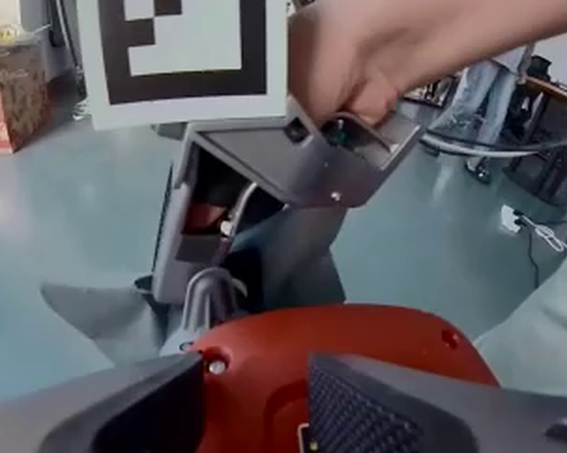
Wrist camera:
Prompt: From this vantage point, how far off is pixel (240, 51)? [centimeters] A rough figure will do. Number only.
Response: 7

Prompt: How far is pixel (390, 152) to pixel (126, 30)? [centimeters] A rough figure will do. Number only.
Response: 13

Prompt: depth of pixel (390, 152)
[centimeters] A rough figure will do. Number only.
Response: 14

